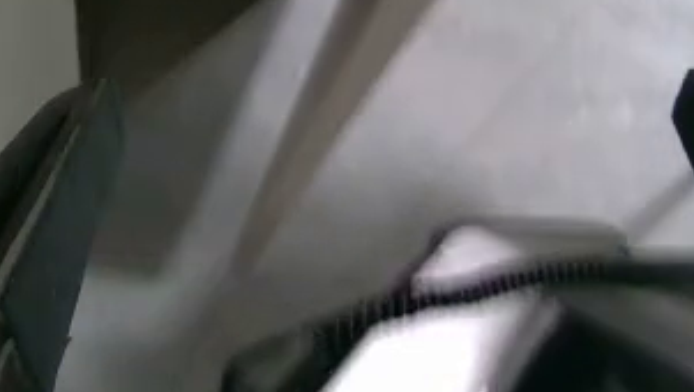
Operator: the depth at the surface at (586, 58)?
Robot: 95.4 centimetres
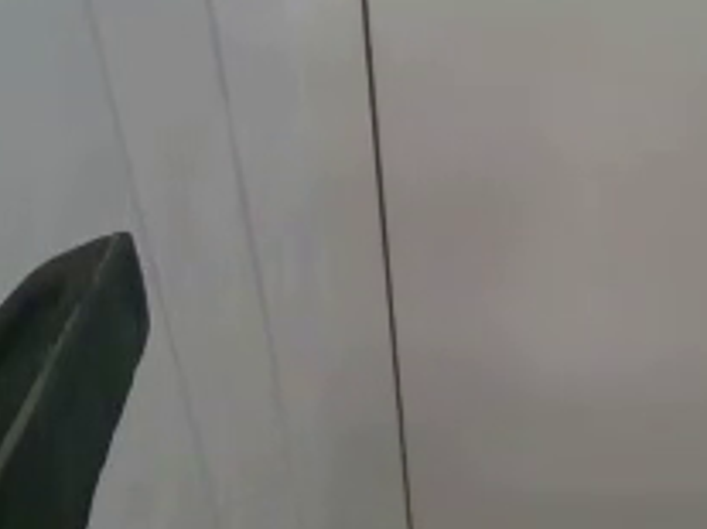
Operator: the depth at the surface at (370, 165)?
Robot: 53.0 centimetres
